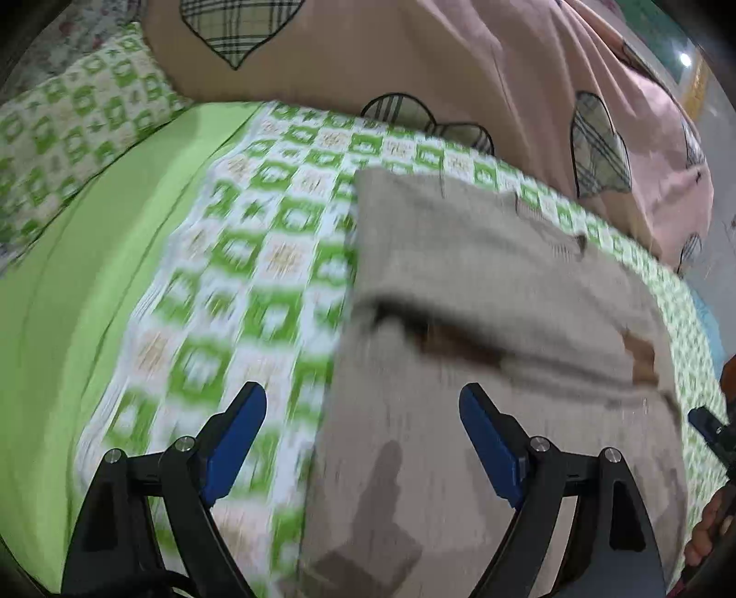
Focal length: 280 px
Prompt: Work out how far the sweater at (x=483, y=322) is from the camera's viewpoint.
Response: ~166 mm

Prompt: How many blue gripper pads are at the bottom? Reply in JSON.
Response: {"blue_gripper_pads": 2}

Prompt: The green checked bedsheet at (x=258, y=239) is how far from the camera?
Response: ~208 mm

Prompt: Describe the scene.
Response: A greyish-beige knitted garment lies partly folded on a bed with a green and white patterned sheet. A matching pillow is at the upper left, and a pink cover with plaid hearts is bunched along the back. Black gripper jaws with blue pads reach in from the bottom, and part of a hand and another dark device show at the right edge.

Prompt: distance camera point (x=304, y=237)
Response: ~220 mm

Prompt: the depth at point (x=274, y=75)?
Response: ~273 mm

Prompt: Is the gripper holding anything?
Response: No, its jaws are open with nothing gripped between them.

